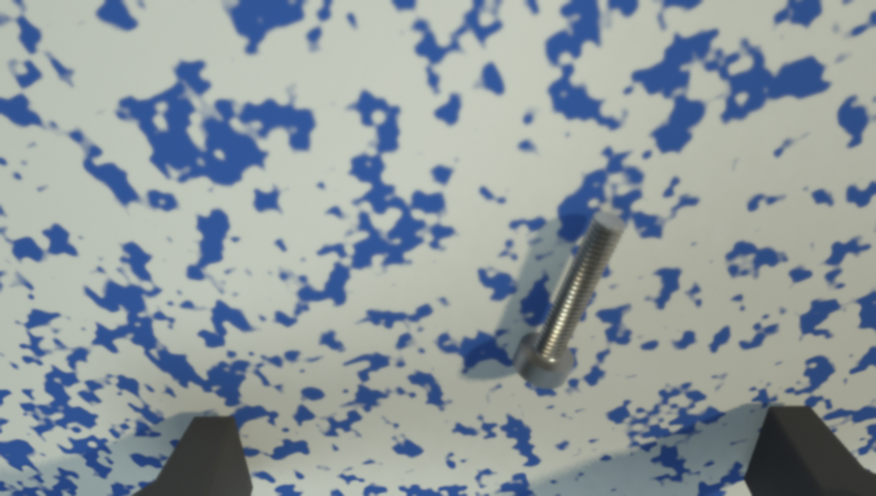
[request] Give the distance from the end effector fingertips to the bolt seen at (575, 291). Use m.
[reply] 0.041
